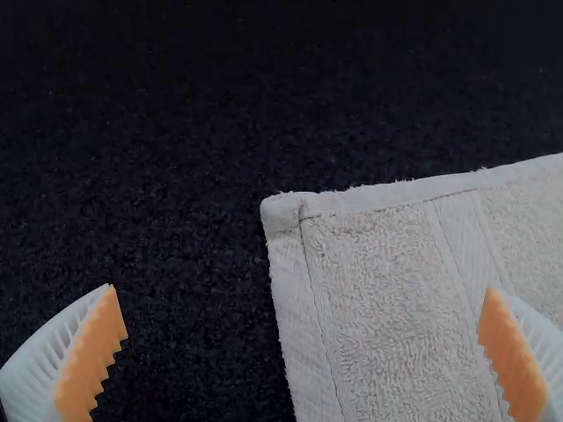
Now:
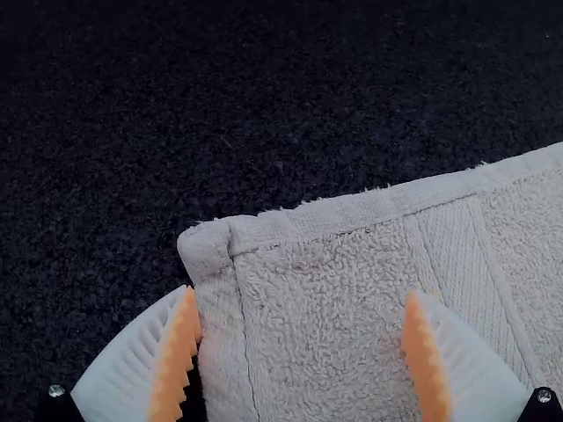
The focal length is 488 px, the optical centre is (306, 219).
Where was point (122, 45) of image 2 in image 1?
[203, 58]
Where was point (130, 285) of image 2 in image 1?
[220, 239]
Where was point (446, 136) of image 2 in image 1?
[455, 146]
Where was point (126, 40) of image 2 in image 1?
[205, 54]
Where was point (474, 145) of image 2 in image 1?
[477, 155]
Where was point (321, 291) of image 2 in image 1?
[364, 250]
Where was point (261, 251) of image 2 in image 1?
[324, 217]
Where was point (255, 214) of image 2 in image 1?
[318, 192]
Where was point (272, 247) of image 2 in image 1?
[330, 215]
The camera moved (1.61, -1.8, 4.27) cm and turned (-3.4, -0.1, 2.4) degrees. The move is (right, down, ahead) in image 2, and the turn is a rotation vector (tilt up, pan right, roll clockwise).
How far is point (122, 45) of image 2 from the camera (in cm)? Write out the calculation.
Match in image 1: (203, 58)
Lens distortion: too large to triangulate
Depth ≈ 14.5 cm
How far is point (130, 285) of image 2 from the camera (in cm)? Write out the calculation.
Match in image 1: (220, 239)
Lens distortion: too large to triangulate
Depth ≈ 11.2 cm
